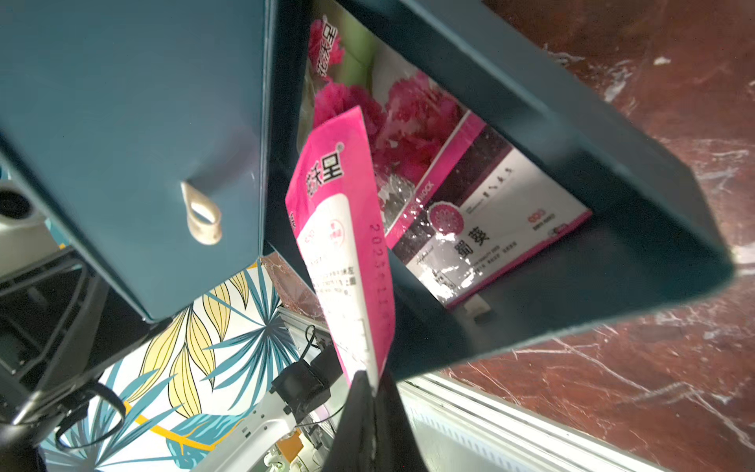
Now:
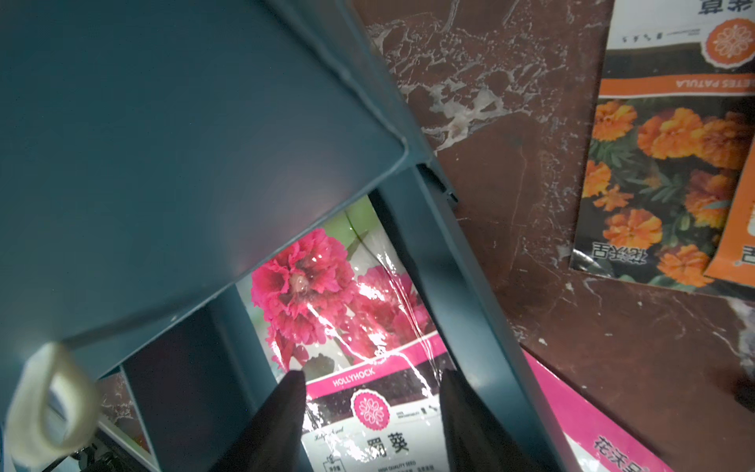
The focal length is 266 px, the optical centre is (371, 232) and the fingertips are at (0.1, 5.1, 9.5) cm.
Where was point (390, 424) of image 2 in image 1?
[465, 223]
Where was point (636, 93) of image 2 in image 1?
out of view
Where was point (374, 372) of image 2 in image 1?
[433, 184]
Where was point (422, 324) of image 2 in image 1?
[453, 112]
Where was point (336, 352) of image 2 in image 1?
[398, 185]
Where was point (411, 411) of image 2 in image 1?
[477, 201]
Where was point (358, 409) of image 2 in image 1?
[437, 224]
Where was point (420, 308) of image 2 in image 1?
[445, 97]
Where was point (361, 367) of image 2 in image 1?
[421, 185]
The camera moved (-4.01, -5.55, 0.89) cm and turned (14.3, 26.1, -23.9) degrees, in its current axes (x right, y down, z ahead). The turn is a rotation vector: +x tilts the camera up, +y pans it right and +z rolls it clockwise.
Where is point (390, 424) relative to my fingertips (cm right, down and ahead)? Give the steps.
In image 1: (465, 223)
Lens distortion: small, but non-square pixels can throw off triangulation
Depth ≈ 14.8 cm
Right of the camera ≈ 1.1 cm
Down from the camera ≈ 10.0 cm
Offset = (right, down, depth) − fingertips = (1.1, 10.0, 14.8) − (0.1, 5.1, 9.5) = (1.0, 4.9, 5.3) cm
Is that point where the fingertips would close? no
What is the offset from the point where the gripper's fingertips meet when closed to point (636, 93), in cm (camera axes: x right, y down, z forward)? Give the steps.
In image 1: out of view, so can't triangulate
Depth ≈ 16.2 cm
Right of the camera ≈ 16.2 cm
Down from the camera ≈ -8.0 cm
Offset = (right, down, depth) − fingertips = (16.2, -8.0, 16.2) − (0.1, 5.1, 9.5) = (16.1, -13.1, 6.7) cm
Is that point where the fingertips would close? no
